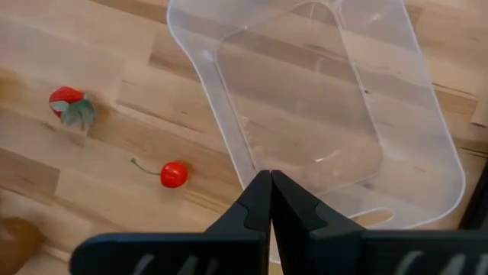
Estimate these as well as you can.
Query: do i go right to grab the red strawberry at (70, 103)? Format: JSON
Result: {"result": false}
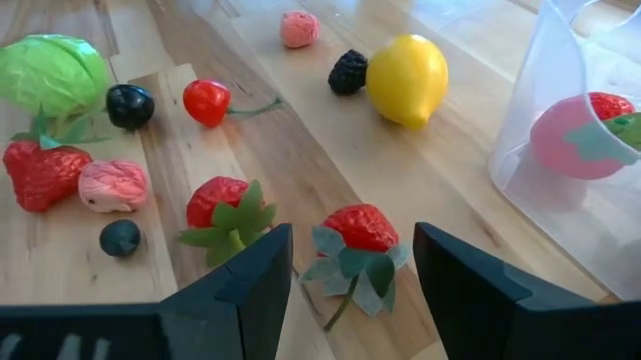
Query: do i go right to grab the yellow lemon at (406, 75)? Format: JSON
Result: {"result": true}
